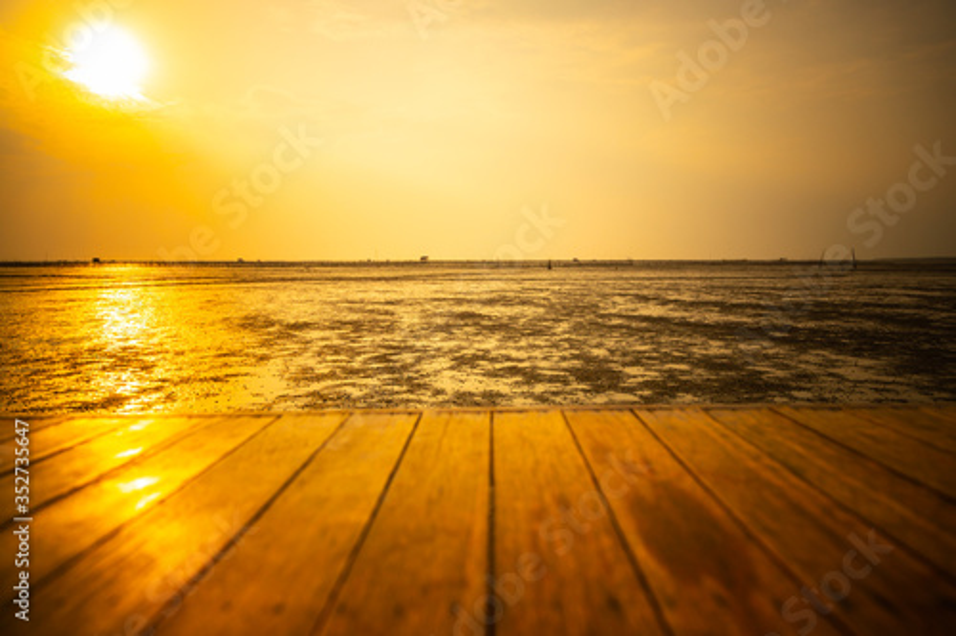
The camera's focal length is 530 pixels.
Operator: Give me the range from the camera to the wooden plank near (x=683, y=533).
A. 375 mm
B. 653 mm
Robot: B
